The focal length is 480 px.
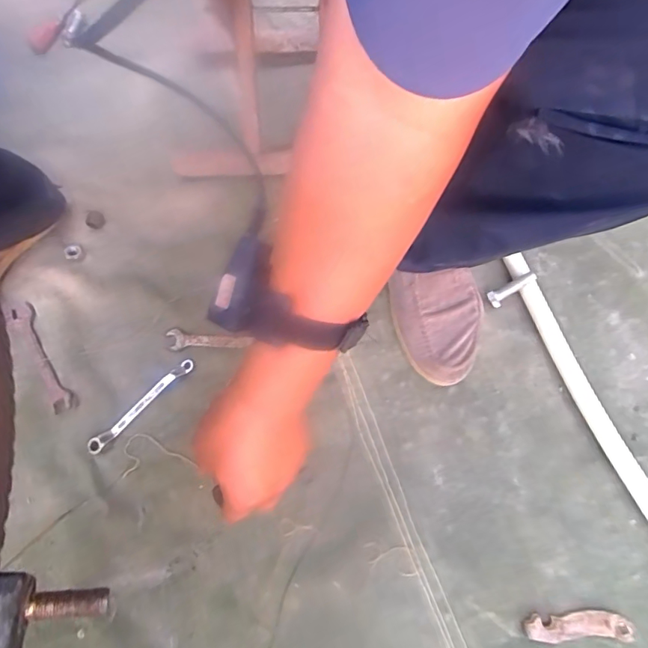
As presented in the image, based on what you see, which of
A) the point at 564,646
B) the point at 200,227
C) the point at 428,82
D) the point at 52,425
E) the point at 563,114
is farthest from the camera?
the point at 200,227

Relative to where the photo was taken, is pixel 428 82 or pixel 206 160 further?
pixel 206 160

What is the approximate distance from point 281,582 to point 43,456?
0.287m

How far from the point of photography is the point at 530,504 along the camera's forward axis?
492mm

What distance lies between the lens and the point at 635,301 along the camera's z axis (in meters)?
0.576

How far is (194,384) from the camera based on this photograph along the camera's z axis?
1.803ft

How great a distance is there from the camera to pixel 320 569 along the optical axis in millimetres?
464

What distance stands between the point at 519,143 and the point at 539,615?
424 millimetres

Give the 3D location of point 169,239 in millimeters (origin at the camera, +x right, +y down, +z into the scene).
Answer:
(-199, -109, 616)

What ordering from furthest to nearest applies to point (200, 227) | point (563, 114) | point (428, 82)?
point (200, 227) → point (563, 114) → point (428, 82)

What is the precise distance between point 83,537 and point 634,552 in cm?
54.3

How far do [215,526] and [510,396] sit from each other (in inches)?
13.55

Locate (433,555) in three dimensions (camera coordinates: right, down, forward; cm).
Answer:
(10.7, 22.5, 47.2)

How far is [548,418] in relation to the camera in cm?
52.4

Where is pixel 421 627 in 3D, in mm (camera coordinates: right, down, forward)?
(90, 281, 450)

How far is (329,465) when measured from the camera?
1.658ft

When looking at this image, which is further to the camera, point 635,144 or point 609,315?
point 609,315

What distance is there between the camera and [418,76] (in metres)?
0.207

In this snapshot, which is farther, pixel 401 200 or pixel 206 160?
pixel 206 160

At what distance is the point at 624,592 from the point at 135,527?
0.478m

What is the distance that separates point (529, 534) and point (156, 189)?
0.601 metres

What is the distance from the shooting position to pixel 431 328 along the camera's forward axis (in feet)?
1.732

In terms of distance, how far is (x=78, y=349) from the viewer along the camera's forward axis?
0.559 meters
